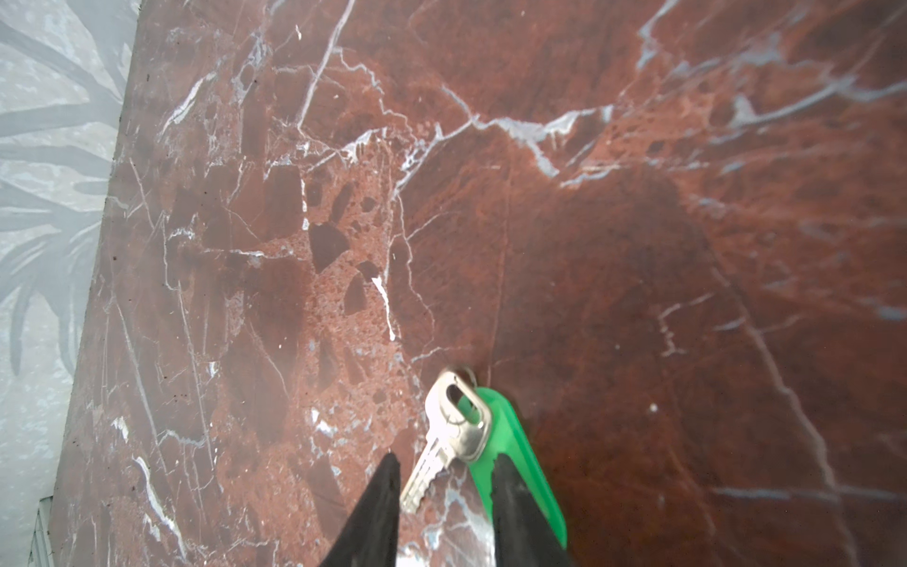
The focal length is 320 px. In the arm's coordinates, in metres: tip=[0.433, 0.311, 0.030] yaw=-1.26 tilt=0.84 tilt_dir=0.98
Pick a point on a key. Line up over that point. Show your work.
Key: pixel (458, 438)
Where the gripper would land: (459, 455)
Offset right in the picture ~ 0.001 m
Offset up in the picture ~ 0.005 m
Picture right, in the arm's axes = (cos(yaw), sin(yaw)) = (cos(-1.26), sin(-1.26)) = (0.306, -0.952)
Picture up, in the arm's axes = (-sin(yaw), cos(yaw)) = (0.952, 0.306)
Move = offset right * picture right + offset up * picture up = 0.001 * (0.306, -0.952) + 0.005 * (0.952, 0.306) = (0.005, 0.001) m
Target = tip + move = (0.433, 0.311) + (0.005, 0.001) = (0.438, 0.312) m
Length of the move = sqrt(0.005**2 + 0.001**2) = 0.005 m
Already lined up (within 0.02 m)? 0.005 < 0.02, so yes
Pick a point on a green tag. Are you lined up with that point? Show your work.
Green tag: pixel (508, 440)
Where the gripper would land: (459, 455)
Offset right in the picture ~ 0.018 m
Offset up in the picture ~ 0.007 m
Picture right, in the arm's axes = (cos(yaw), sin(yaw)) = (cos(-1.26), sin(-1.26)) = (0.306, -0.952)
Picture up, in the arm's axes = (-sin(yaw), cos(yaw)) = (0.952, 0.306)
Move = offset right * picture right + offset up * picture up = 0.018 * (0.306, -0.952) + 0.007 * (0.952, 0.306) = (0.012, -0.015) m
Target = tip + move = (0.433, 0.311) + (0.012, -0.015) = (0.445, 0.296) m
Length of the move = sqrt(0.012**2 + (-0.015)**2) = 0.019 m
Lined up (within 0.02 m)? 0.019 < 0.02, so yes
